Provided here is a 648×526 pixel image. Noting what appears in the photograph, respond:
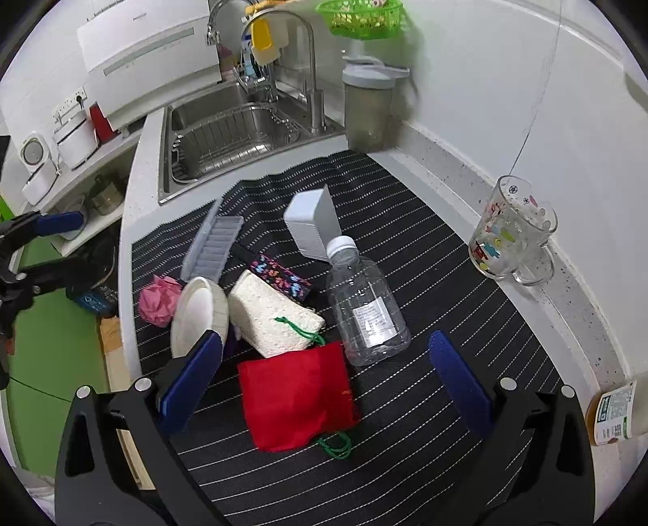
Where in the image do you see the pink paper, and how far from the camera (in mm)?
(160, 300), 218 mm

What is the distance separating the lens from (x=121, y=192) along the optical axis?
3.295 feet

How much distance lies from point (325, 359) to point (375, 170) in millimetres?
308

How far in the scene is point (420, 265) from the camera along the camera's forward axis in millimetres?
279

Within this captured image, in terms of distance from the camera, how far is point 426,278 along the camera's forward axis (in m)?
0.268

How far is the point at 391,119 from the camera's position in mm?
397

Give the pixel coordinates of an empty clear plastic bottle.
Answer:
(365, 308)

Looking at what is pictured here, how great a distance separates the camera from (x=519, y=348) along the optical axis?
0.213m

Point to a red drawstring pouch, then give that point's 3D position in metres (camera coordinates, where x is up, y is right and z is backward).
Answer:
[300,397], at (-0.111, -0.020, -0.182)

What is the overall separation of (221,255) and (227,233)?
34 mm

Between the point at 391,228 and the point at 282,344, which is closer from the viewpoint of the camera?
the point at 282,344

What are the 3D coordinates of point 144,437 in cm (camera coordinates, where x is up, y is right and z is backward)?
(-4.5, -4.6, -3.9)

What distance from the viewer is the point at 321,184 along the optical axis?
1.173ft

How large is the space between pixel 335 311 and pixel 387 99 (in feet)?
1.106

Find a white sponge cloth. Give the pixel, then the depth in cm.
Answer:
(271, 316), 21.8 cm

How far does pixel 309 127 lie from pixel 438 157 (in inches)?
10.89

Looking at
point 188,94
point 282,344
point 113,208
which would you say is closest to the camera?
point 282,344

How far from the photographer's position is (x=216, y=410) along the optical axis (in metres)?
0.187

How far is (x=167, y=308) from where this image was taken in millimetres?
223

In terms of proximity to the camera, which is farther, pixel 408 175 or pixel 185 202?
pixel 408 175

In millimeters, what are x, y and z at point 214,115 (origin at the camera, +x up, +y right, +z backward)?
(422, -319, -578)
